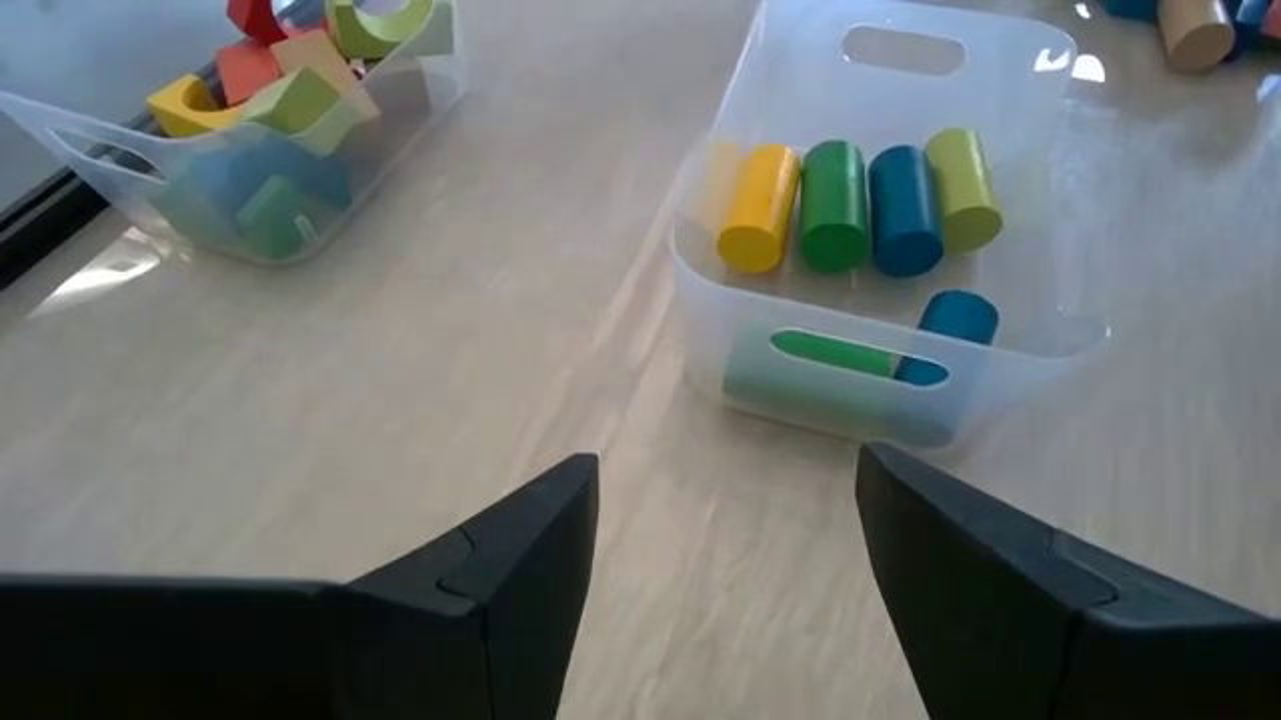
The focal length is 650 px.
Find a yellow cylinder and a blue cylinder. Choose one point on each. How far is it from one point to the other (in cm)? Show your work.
Yellow cylinder: pixel (757, 223), depth: about 28.4 cm
Blue cylinder: pixel (901, 177), depth: about 29.9 cm
Gap across the image: about 7.4 cm
Depth gap = 29.9 - 28.4 = 1.5 cm
Total distance = sqrt(gap across the image^2 + depth gap^2) = sqrt(7.4^2 + 1.5^2) = 7.6 cm
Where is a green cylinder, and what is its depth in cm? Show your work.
Position in the image: (833, 177)
Edges: (801, 206), (867, 206)
Span in the image = 867 - 801 = 66 px
Actual span: about 2.9 cm
Depth = focal length * actual span / span in the image = 650 * 2.9 / 66 = 28.6 cm
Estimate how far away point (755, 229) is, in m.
0.283
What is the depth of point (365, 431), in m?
0.265
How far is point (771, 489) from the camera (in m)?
0.249
